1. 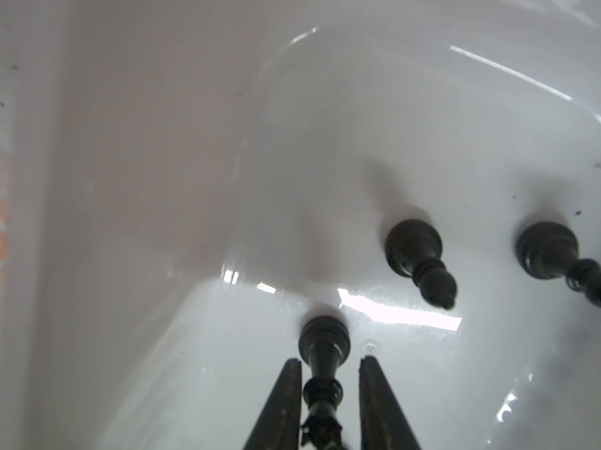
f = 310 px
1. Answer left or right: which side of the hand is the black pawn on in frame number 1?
right
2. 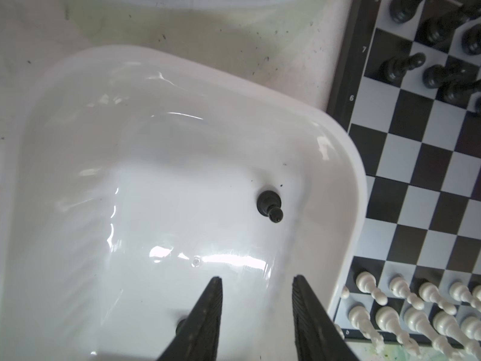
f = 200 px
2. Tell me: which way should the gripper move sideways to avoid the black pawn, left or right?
left
